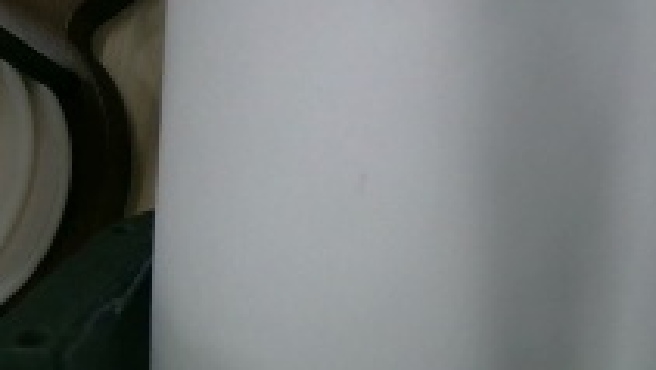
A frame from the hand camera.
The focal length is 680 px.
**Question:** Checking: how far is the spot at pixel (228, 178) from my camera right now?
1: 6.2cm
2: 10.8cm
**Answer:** 1

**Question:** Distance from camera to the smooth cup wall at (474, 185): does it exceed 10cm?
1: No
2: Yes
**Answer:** 1

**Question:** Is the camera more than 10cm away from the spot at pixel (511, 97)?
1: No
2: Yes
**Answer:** 1

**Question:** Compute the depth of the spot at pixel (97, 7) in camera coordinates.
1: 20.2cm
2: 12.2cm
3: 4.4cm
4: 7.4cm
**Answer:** 1

